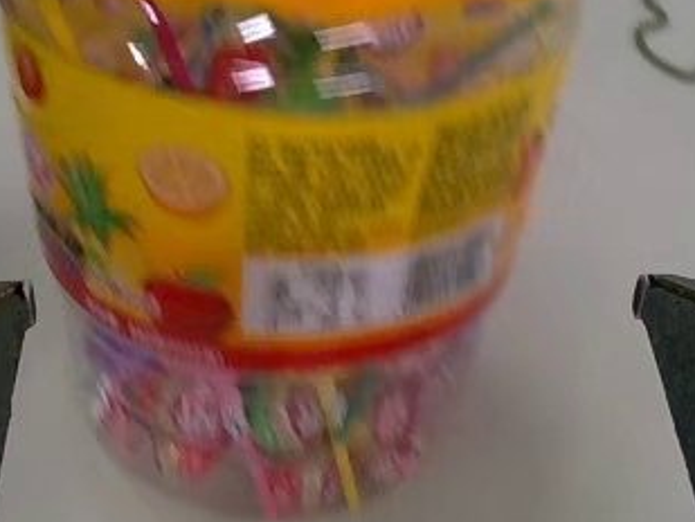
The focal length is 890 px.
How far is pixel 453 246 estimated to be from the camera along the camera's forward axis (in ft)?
0.706

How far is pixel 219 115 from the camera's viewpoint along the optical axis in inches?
7.02

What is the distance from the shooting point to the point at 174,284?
8.34 inches

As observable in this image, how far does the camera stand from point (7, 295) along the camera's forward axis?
0.094 meters

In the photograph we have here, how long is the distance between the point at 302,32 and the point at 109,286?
0.091 m

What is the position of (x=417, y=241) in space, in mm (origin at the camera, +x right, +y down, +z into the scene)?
(16, -5, 208)

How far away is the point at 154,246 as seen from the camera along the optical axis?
0.674 feet

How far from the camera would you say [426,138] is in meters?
0.187

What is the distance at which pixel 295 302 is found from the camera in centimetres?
21.3

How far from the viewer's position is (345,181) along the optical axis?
19.0 centimetres

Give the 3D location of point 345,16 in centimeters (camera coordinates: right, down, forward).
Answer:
(-0.1, -4.5, 16.2)

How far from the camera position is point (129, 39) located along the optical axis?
6.84 inches

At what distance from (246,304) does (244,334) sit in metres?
0.011

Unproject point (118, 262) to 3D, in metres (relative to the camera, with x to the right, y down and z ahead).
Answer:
(-0.056, 0.000, 0.213)
